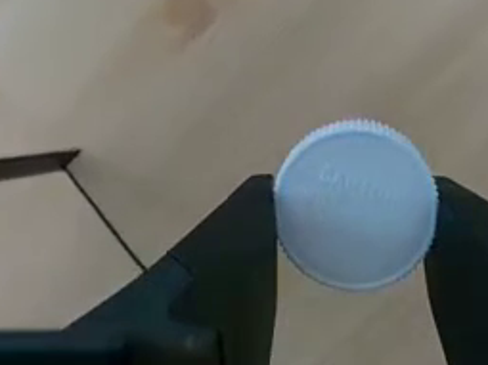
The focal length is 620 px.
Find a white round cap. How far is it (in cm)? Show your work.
Location: (354, 192)
Endpoints: (355, 121), (355, 289)
Span in the image = 289 - 121 = 168 px
Physical span ≈ 2.6 cm
Depth = focal length * physical span / span in the image = 620 * 2.6 / 168 = 9.6 cm
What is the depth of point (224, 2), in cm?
25.7
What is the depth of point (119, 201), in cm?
21.7
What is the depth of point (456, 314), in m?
0.09
